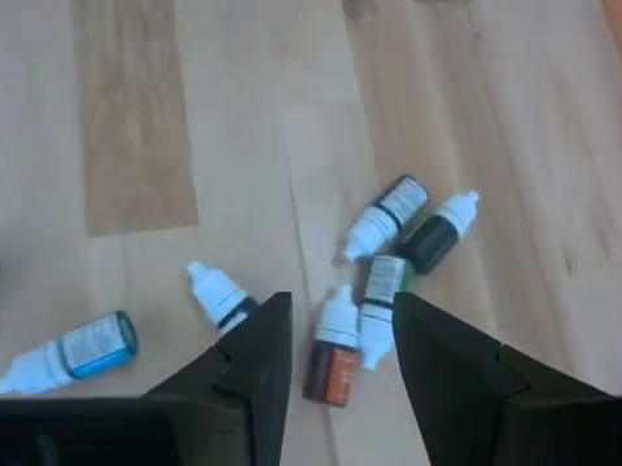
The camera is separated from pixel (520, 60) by 10 in.
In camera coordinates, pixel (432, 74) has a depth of 9 in.
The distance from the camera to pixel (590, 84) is 10 in.
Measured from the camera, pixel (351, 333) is 7 in away.
